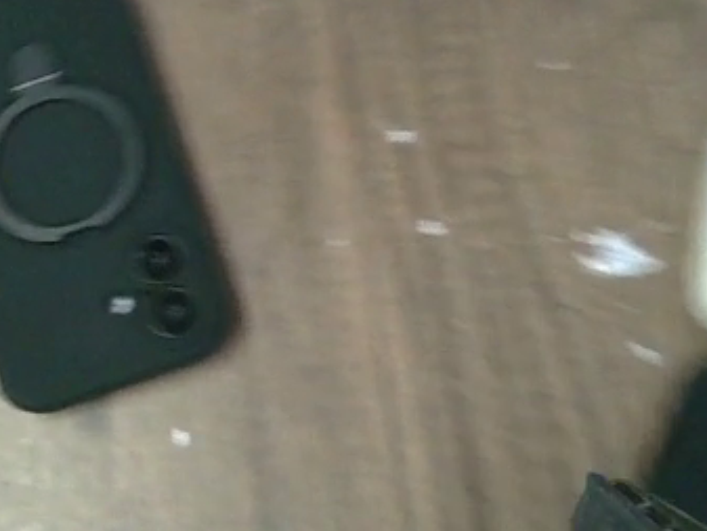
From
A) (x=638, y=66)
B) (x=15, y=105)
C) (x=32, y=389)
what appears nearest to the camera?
(x=32, y=389)

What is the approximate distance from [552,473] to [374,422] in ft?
0.174

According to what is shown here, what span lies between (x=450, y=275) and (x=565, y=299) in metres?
0.035

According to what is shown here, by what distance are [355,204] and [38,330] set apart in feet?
0.355

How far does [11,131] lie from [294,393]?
12.7 centimetres

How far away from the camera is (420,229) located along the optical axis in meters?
0.268

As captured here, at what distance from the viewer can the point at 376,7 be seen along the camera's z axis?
0.943 feet

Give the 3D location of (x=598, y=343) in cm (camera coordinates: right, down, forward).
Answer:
(7.3, 2.3, 26.1)

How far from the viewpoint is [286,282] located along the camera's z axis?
26.2cm

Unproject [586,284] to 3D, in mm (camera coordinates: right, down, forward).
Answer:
(71, 6, 266)

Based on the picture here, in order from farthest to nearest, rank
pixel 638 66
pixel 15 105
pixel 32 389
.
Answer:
1. pixel 638 66
2. pixel 15 105
3. pixel 32 389

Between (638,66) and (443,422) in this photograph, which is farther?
(638,66)

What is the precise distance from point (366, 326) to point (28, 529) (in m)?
0.120

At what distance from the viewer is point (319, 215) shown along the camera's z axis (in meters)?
0.268

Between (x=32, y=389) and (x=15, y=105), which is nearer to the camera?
(x=32, y=389)

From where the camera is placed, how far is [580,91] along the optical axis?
282 millimetres

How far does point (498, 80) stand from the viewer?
28.2cm

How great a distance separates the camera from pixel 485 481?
24.9 cm

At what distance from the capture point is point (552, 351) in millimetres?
260

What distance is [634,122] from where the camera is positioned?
0.280m

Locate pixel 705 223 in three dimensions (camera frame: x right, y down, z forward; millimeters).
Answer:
(109, -13, 272)

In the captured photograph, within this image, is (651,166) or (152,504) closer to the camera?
(152,504)

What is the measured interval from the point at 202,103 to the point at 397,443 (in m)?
0.129
